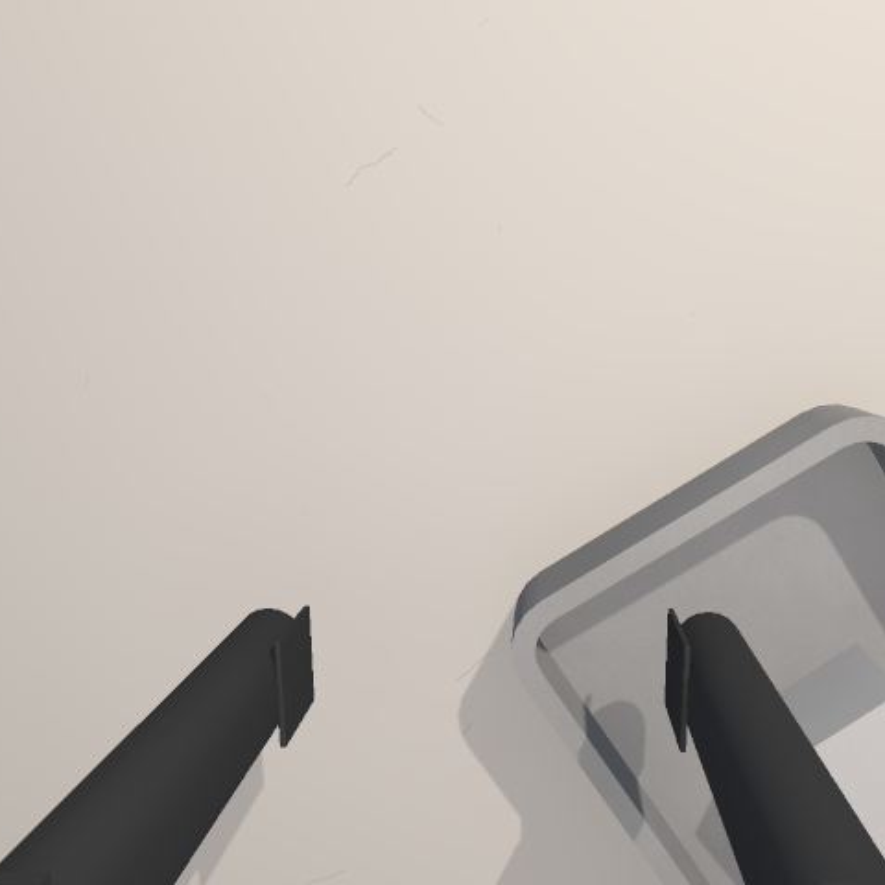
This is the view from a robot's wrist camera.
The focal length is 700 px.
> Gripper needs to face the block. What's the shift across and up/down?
3.1 in to the right, then 0.8 in down
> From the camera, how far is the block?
5.5 in
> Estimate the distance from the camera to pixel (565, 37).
5.4 in
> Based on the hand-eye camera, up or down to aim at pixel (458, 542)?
Up
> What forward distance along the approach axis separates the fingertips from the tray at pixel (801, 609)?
0.8 in
